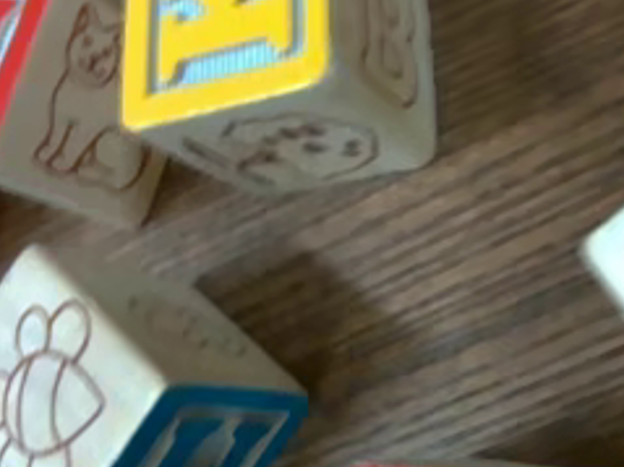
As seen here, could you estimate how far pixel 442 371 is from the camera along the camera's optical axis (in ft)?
0.375

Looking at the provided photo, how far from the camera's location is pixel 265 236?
13.6 cm

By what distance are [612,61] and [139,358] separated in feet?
0.235

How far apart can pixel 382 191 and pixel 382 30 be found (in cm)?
2.5

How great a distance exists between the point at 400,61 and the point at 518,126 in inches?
0.74

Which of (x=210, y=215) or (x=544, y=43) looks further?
(x=210, y=215)

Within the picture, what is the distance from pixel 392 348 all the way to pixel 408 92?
36mm

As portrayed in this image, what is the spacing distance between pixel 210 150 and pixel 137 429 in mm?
38

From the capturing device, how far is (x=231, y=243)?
0.139m

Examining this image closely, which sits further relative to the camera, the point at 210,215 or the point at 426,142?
the point at 210,215

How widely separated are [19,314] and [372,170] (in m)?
0.049

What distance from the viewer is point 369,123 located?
0.110 meters

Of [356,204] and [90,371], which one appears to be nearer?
[90,371]

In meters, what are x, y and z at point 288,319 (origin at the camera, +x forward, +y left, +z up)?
(0.130, 0.003, -0.013)

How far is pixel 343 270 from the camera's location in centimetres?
12.7

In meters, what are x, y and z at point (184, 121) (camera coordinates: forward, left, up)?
(0.110, 0.015, 0.014)

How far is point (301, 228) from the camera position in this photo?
132mm

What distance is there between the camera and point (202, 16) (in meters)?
0.111

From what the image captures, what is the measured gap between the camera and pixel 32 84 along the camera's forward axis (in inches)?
5.03

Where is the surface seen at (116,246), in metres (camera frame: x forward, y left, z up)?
(0.151, 0.031, -0.002)

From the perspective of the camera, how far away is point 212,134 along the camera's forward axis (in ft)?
0.370
